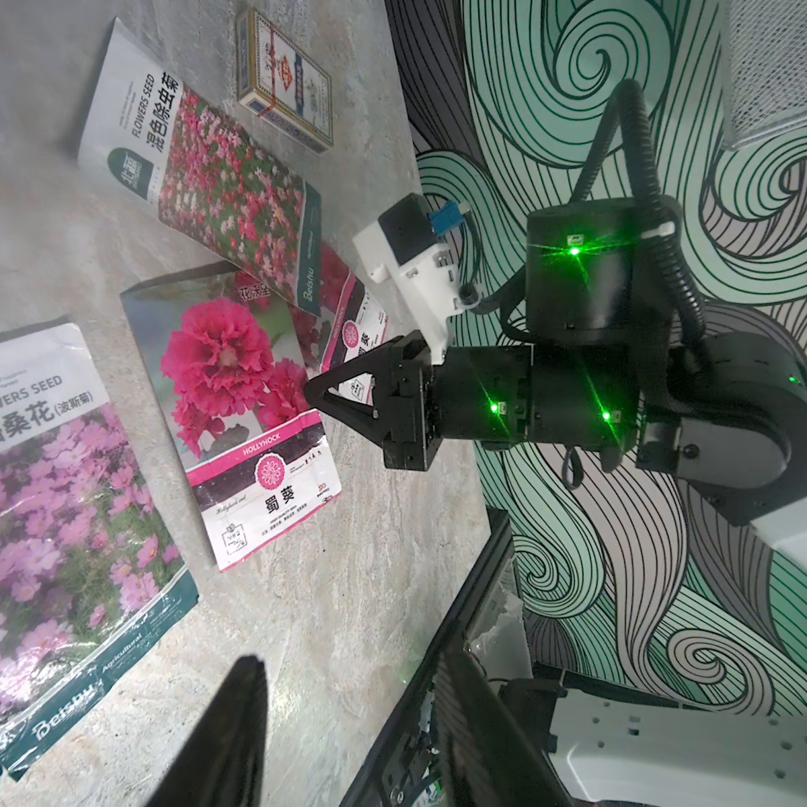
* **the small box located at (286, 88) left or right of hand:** Left
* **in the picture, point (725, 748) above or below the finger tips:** Below
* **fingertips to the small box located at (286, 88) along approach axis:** 14in
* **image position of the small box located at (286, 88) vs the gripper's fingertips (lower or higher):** Higher
